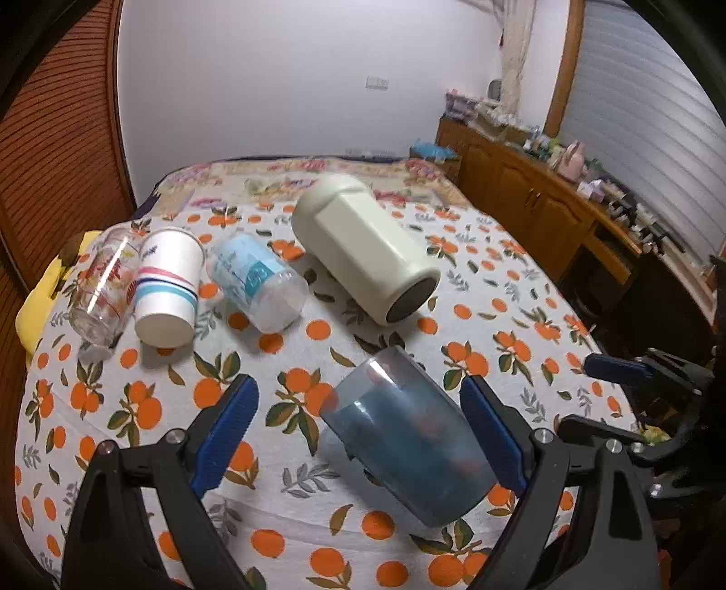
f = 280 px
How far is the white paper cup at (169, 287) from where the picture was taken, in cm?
It's about 17.2 centimetres away.
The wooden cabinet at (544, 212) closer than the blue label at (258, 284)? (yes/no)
No.
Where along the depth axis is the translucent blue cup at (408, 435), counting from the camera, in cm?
The depth is 12.2 centimetres.
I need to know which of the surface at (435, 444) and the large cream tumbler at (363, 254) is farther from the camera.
The large cream tumbler at (363, 254) is the more distant one.
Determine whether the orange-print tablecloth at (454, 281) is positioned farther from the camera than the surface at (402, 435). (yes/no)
Yes.
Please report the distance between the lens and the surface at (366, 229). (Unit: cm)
21.6 centimetres, roughly.
